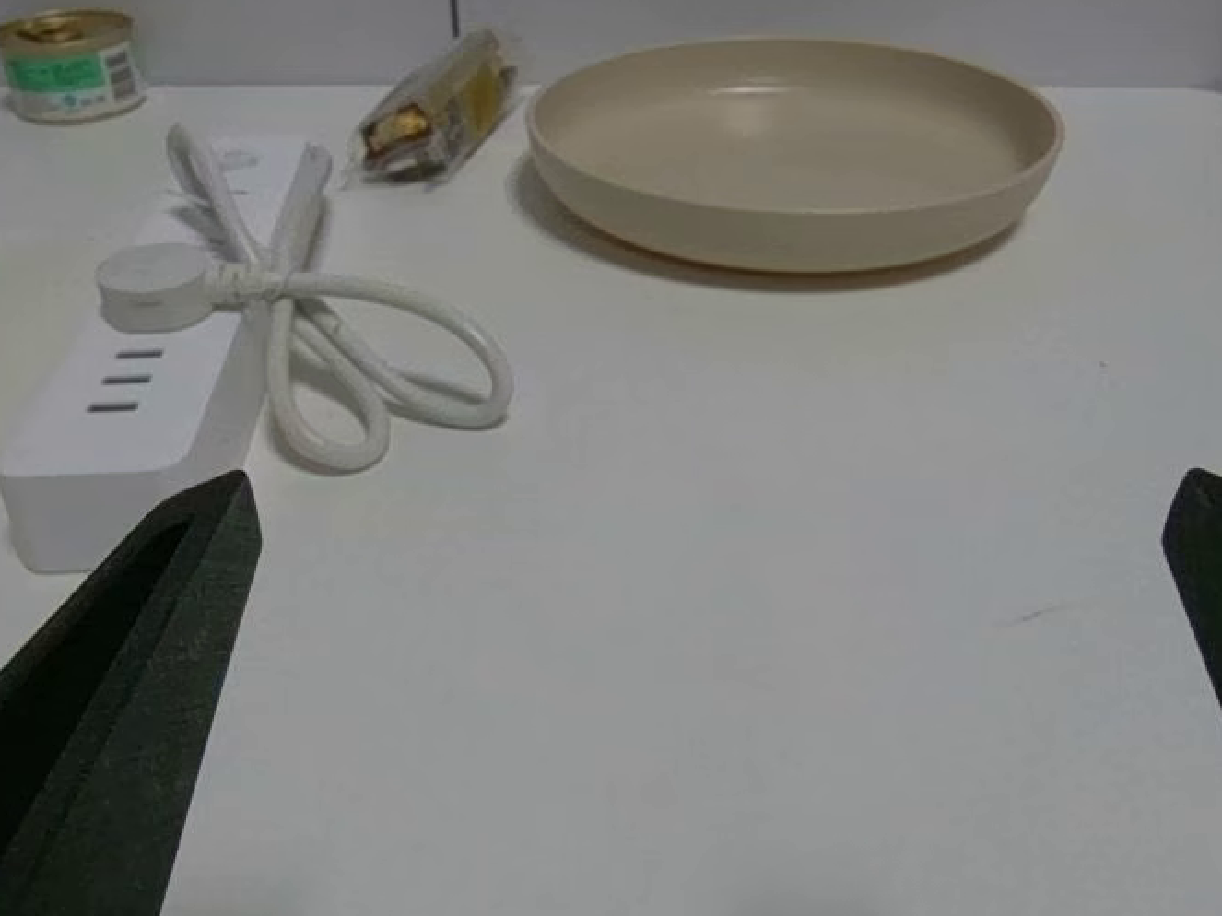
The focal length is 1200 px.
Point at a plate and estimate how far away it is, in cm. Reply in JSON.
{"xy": [771, 153], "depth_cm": 52.7}
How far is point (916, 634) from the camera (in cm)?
28.9
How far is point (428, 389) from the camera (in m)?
0.363
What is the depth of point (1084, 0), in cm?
59.5
